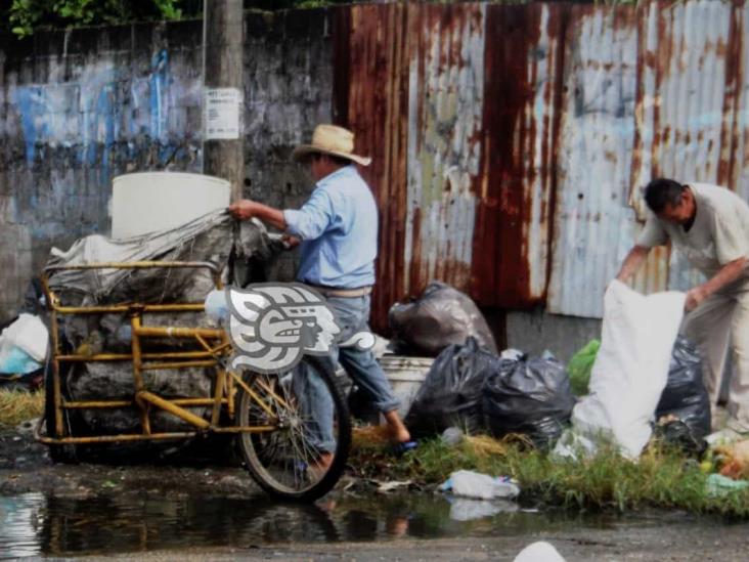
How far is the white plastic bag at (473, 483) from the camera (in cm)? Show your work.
Opposite edges: (444, 481), (519, 493)
Physical size ≈ 35.4 cm
Size in the image = √((519 - 444)² + (493 - 481)²) = 76 px
Focal length ≈ 2720 px
Distance from the camera = focal length · physical size / size in the image = 2720 · 35.4 / 76 = 1266.9 cm
